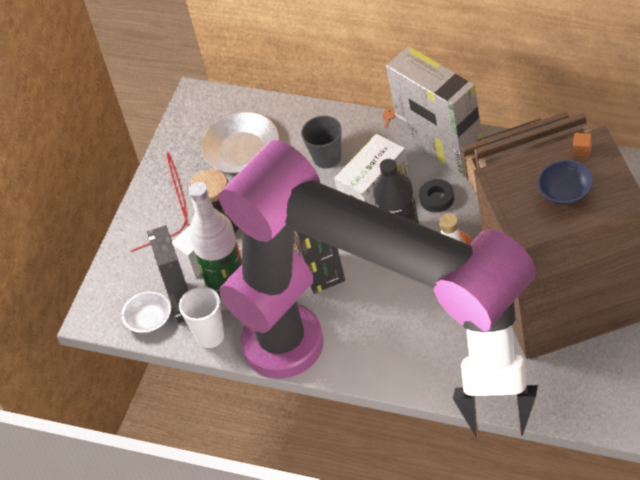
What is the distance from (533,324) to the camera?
3534mm

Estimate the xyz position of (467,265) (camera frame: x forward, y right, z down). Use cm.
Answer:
(321.9, 22.5, 3.9)

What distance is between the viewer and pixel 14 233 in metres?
3.95

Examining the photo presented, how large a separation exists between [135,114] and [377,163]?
143.9 centimetres

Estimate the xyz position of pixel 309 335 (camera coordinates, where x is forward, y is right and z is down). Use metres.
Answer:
(3.667, -0.018, 0.166)

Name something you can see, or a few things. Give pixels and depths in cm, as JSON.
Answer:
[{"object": "cup", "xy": [203, 316], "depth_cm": 373.4}]

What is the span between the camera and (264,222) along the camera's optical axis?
127.33 inches

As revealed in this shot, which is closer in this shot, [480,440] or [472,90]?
[472,90]

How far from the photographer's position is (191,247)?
12.403 feet

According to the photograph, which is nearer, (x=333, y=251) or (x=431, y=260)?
(x=431, y=260)

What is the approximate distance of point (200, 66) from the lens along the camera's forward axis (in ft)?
17.12

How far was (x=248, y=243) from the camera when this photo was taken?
133.13 inches

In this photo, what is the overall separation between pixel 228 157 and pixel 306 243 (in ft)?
1.31

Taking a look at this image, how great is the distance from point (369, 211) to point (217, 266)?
19.67 inches

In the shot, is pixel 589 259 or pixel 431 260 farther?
pixel 589 259

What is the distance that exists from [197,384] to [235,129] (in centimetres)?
81.4

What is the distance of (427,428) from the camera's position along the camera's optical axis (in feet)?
14.68

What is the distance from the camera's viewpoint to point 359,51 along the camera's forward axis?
4.07m
